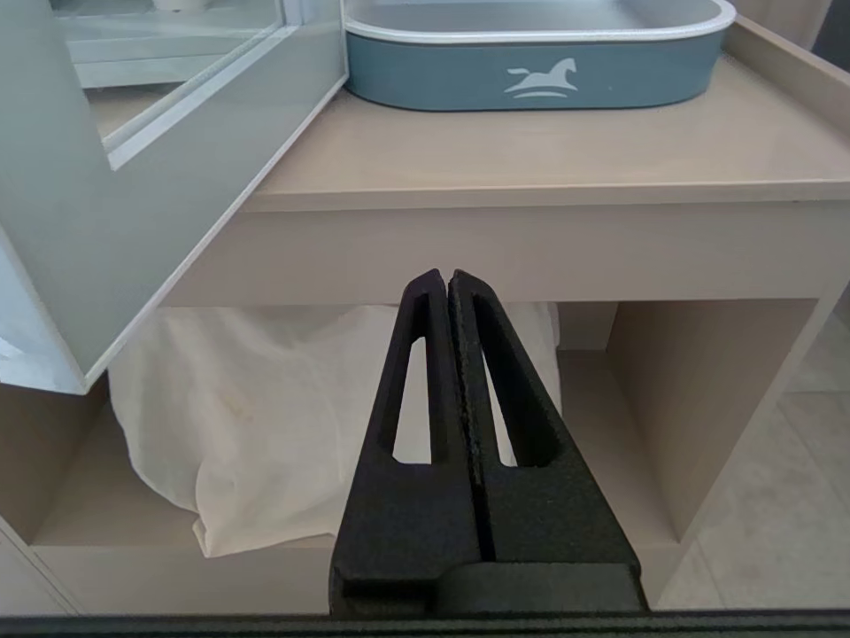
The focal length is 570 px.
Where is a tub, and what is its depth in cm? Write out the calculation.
Pixel: (446, 54)
Edges: (348, 55), (719, 55)
Span in pixels = 719 - 348 = 371 px
Actual span ≈ 30.3 cm
Distance = focal length · actual span / span in pixels = 570 · 30.3 / 371 = 46.6 cm
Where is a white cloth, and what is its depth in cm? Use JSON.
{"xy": [242, 384], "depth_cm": 64.2}
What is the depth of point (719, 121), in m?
0.435
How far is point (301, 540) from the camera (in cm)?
72.1
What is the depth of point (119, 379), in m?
0.633
